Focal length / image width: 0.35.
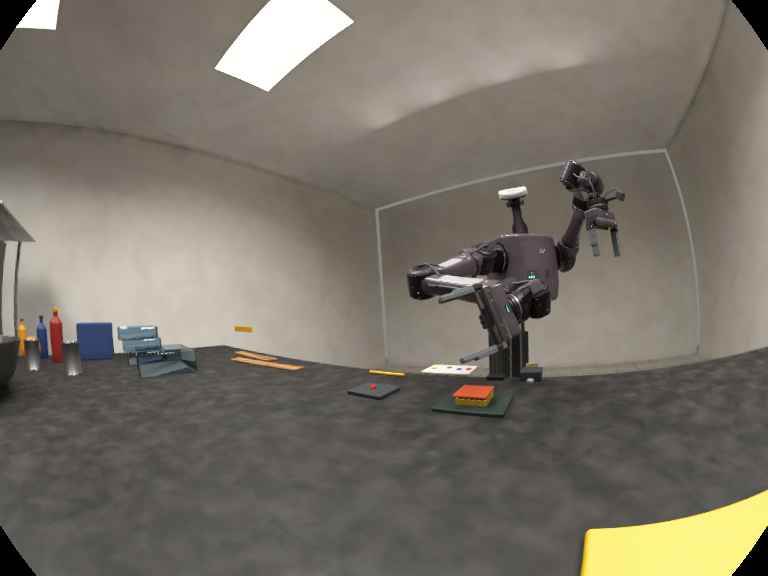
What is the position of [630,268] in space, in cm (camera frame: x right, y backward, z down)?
(343.2, -268.2, -27.1)

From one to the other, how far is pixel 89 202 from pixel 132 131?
2.866 feet

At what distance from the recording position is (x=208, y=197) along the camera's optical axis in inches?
99.46

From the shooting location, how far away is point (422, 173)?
3.76 m

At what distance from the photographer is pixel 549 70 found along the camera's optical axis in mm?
1530

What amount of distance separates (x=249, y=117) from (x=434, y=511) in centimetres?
302.3

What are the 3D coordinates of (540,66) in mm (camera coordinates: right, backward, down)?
(1349, -1511, -1909)

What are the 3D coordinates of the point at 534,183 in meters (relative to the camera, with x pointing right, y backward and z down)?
(2.309, -3.523, -1.603)

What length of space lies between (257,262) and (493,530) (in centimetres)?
335.4

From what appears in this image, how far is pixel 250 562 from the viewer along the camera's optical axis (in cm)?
12.8

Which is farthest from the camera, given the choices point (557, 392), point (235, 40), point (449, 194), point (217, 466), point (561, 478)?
point (449, 194)

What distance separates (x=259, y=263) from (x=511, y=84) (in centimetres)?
336.0

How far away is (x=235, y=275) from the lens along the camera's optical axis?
9.158 ft

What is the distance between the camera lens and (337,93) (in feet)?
6.55

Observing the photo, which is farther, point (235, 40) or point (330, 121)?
point (330, 121)

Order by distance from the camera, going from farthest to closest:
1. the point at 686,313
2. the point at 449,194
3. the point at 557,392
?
the point at 449,194 → the point at 686,313 → the point at 557,392

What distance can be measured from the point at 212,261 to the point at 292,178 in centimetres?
172.0

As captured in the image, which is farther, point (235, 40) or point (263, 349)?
point (263, 349)

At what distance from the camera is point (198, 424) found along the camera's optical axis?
415 mm

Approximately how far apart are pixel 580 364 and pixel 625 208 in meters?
2.36

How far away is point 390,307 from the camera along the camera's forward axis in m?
5.05

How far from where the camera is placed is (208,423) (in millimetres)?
428

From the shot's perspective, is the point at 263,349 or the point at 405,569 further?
the point at 263,349
